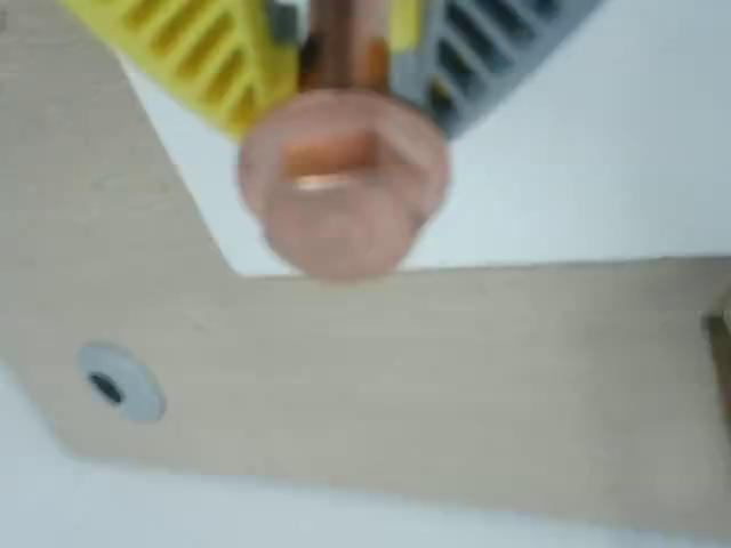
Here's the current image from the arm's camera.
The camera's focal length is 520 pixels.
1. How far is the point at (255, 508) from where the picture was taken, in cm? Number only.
32.9
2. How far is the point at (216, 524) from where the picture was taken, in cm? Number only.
32.9
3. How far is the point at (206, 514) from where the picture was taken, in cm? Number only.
33.1
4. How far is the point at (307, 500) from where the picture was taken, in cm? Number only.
33.2
